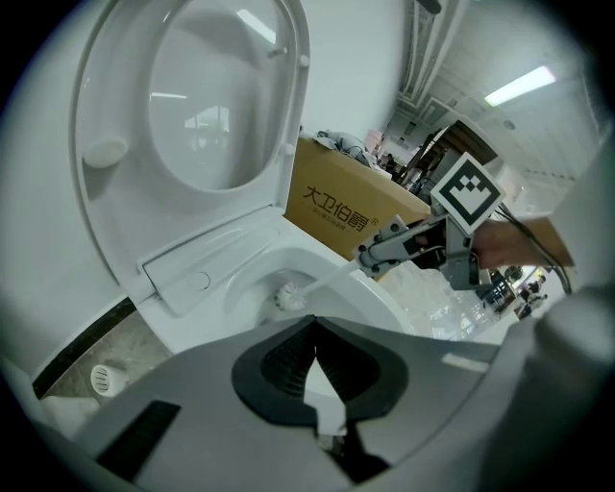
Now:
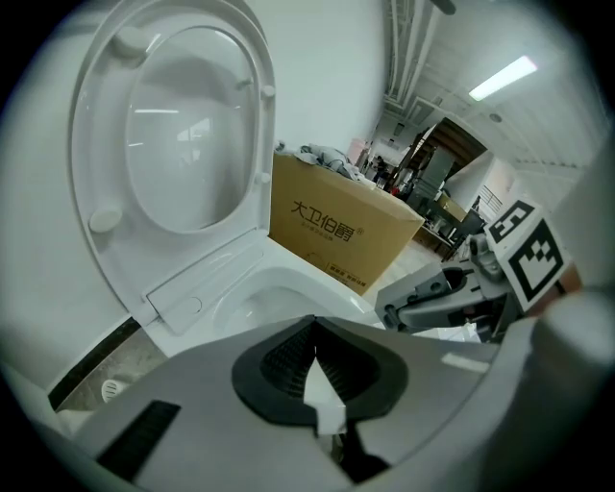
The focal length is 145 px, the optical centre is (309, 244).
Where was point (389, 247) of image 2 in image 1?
hidden
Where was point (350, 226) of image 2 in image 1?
[364, 215]
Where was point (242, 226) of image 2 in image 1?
[259, 199]
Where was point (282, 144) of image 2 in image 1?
[300, 126]
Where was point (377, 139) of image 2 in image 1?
[387, 137]
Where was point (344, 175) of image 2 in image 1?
[362, 162]
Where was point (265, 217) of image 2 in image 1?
[283, 194]
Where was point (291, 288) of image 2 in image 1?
[306, 273]
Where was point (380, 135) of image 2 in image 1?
[390, 133]
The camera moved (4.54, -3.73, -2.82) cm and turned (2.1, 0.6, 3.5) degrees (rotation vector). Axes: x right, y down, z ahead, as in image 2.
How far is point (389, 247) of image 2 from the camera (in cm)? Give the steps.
Same point in image 1: hidden, so can't triangulate
Depth by eye ≈ 63.8 cm
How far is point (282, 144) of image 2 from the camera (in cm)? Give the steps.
Same point in image 1: (300, 126)
Lens distortion: too large to triangulate
Depth by eye ≈ 59.5 cm
